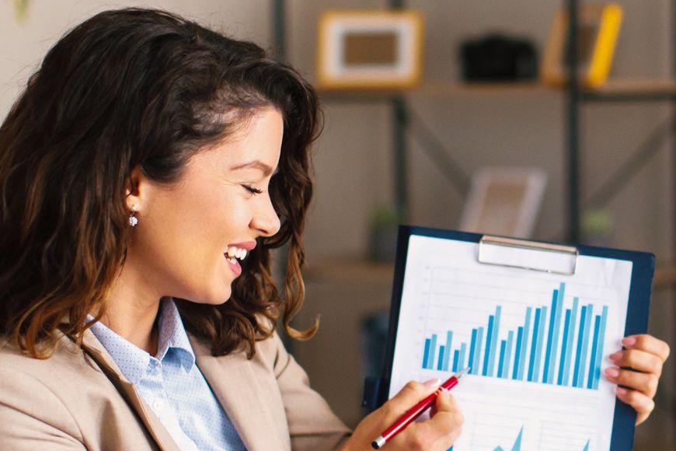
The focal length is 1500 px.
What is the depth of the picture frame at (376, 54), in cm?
372.1
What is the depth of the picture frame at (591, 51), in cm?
343.9
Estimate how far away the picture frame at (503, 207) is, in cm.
373.5
